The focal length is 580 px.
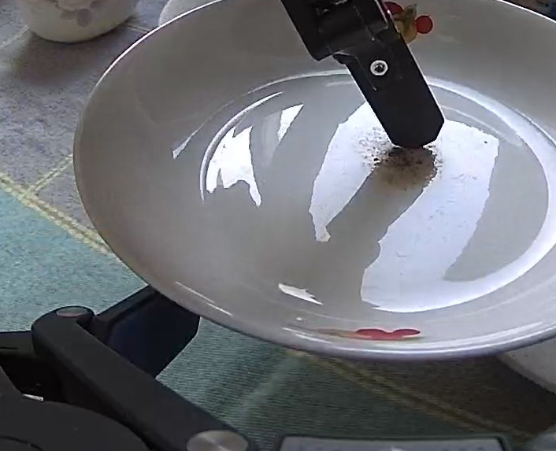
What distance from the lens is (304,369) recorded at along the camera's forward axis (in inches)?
8.31

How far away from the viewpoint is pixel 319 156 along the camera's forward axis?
169mm

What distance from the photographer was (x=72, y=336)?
8.9 centimetres

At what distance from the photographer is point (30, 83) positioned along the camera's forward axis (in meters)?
0.35

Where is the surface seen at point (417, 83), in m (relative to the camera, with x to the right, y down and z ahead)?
(0.036, -0.037, 0.148)

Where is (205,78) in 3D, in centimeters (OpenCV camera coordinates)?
(-2.3, -4.4, 17.7)

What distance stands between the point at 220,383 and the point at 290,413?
0.03 meters

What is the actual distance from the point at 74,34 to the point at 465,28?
0.27 meters

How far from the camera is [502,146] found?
0.17 meters

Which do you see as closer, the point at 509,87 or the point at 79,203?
the point at 509,87

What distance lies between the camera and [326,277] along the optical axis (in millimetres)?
144

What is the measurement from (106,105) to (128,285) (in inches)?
4.25

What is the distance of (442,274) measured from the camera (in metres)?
0.14

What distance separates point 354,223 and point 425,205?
0.80 inches

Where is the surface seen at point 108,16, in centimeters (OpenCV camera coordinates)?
(-11.9, -13.5, 36.9)

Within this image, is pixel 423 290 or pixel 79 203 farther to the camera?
pixel 79 203

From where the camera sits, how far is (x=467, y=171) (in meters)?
0.16

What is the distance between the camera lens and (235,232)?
0.15 meters

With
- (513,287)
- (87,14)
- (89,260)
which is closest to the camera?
(513,287)

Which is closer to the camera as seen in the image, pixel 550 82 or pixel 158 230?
pixel 158 230

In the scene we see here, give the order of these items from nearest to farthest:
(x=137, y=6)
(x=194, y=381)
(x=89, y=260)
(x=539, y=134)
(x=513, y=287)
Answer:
(x=513, y=287) → (x=539, y=134) → (x=194, y=381) → (x=89, y=260) → (x=137, y=6)

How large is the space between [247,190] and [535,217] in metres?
0.08

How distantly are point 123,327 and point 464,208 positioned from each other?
0.312ft
